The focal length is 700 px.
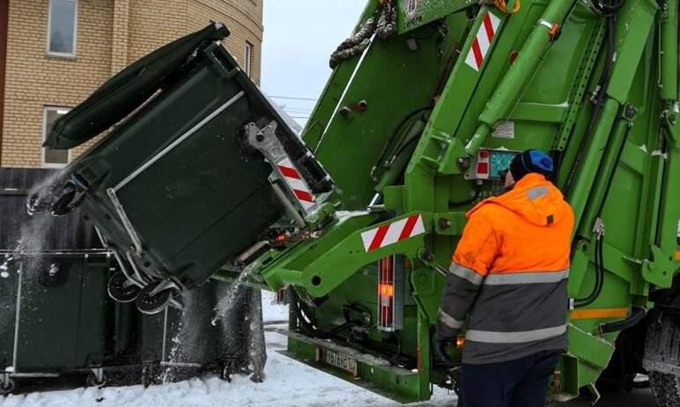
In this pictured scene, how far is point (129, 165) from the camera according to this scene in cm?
315

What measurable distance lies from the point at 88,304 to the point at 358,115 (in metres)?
2.47

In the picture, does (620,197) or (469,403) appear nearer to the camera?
(469,403)

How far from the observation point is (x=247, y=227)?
134 inches

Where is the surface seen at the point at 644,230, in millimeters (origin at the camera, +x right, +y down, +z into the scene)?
(1669, 147, 3818)

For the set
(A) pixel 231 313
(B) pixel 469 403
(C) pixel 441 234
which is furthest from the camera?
(A) pixel 231 313

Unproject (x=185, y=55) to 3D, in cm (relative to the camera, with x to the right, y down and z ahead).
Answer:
(-72, -69, 326)

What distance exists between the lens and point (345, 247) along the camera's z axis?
3.24 meters

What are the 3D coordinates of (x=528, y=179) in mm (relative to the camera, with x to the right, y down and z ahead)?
(765, -99, 2832)

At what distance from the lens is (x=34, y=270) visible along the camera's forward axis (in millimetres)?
5160

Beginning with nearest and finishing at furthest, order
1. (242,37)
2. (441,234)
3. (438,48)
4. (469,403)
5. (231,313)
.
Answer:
(469,403) < (441,234) < (438,48) < (231,313) < (242,37)

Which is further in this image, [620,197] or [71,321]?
[71,321]

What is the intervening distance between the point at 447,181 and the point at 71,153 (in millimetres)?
8322

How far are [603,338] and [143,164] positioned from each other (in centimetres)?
255

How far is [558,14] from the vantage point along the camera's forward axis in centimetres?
352

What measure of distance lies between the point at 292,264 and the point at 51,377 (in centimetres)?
308

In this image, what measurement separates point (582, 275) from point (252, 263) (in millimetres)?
1704

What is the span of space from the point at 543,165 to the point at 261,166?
4.34 feet

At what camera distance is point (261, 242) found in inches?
138

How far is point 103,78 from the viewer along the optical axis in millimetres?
10789

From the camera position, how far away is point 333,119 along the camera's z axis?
15.6ft

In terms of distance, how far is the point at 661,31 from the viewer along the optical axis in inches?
150

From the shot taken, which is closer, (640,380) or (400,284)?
(400,284)
